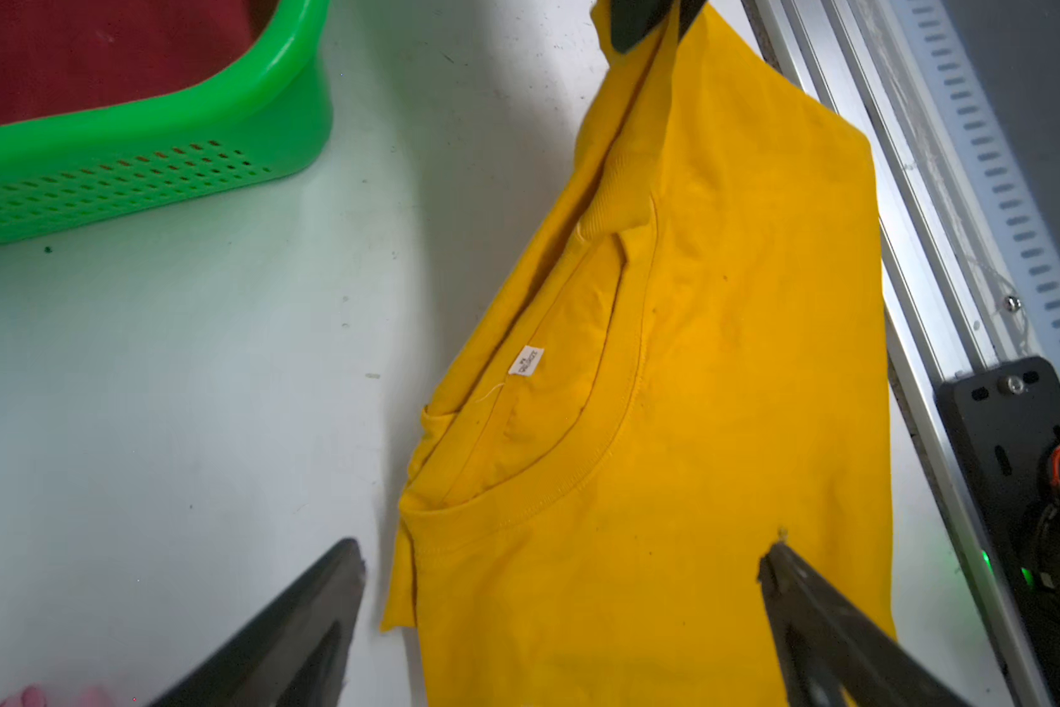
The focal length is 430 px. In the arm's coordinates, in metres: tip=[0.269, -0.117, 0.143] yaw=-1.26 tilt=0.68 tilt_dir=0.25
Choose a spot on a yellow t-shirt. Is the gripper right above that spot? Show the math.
Yellow t-shirt: at (614, 478)
Going straight down, the gripper lands at: (557, 483)
Offset right in the image ≈ 0.029 m
Offset up in the image ≈ 0.001 m
Image right, in the arm's axes = (cos(yaw), sin(yaw)) = (cos(-1.26), sin(-1.26)) = (0.306, -0.952)
Image up, in the arm's axes = (-sin(yaw), cos(yaw)) = (0.952, 0.306)
Move = offset right * image right + offset up * image up = 0.029 * (0.306, -0.952) + 0.001 * (0.952, 0.306) = (0.010, -0.027) m
Target = tip + move = (0.269, -0.117) + (0.010, -0.027) = (0.279, -0.144) m
Length of the move = sqrt(0.010^2 + (-0.027)^2) = 0.029 m
Lined up (within 0.02 m)? 0.029 >= 0.02, so no
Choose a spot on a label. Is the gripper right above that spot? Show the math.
Label: at (530, 357)
Going straight down, the gripper lands at: (557, 483)
Offset right in the image ≈ -0.014 m
Offset up in the image ≈ 0.056 m
Image right, in the arm's axes = (cos(yaw), sin(yaw)) = (cos(-1.26), sin(-1.26)) = (0.306, -0.952)
Image up, in the arm's axes = (-sin(yaw), cos(yaw)) = (0.952, 0.306)
Move = offset right * image right + offset up * image up = -0.014 * (0.306, -0.952) + 0.056 * (0.952, 0.306) = (0.049, 0.030) m
Target = tip + move = (0.269, -0.117) + (0.049, 0.030) = (0.318, -0.087) m
Length of the move = sqrt(0.049^2 + 0.030^2) = 0.057 m
Lined up (within 0.02 m)? 0.057 >= 0.02, so no
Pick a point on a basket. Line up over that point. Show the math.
Basket: at (192, 123)
Going straight down, the gripper lands at: (557, 483)
Offset right in the image ≈ -0.128 m
Offset up in the image ≈ 0.123 m
Image right, in the arm's axes = (cos(yaw), sin(yaw)) = (cos(-1.26), sin(-1.26)) = (0.306, -0.952)
Image up, in the arm's axes = (-sin(yaw), cos(yaw)) = (0.952, 0.306)
Move = offset right * image right + offset up * image up = -0.128 * (0.306, -0.952) + 0.123 * (0.952, 0.306) = (0.078, 0.159) m
Target = tip + move = (0.269, -0.117) + (0.078, 0.159) = (0.347, 0.042) m
Length of the move = sqrt(0.078^2 + 0.159^2) = 0.177 m
Lined up already (within 0.02 m)? 0.177 >= 0.02, so no
